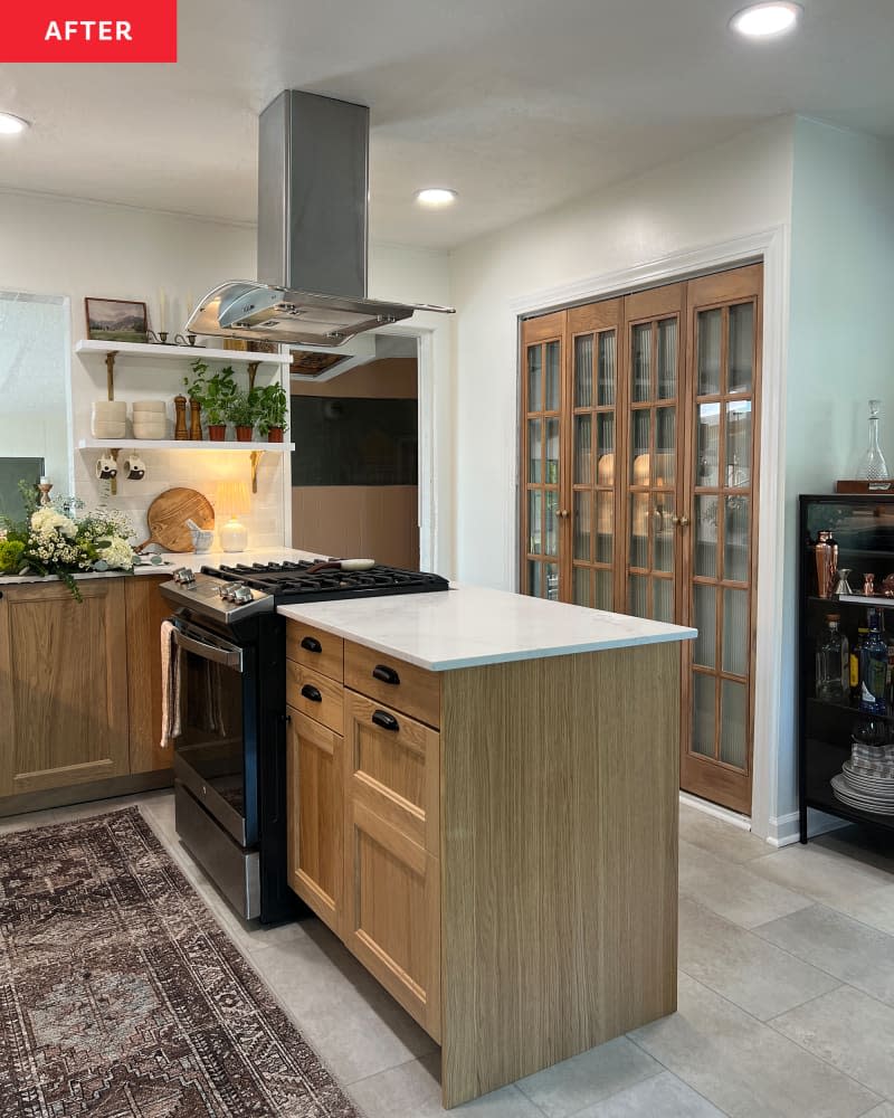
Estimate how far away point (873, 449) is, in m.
3.172
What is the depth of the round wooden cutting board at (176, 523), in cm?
428.5
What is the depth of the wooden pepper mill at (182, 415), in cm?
419.9
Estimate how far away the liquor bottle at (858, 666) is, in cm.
311.3
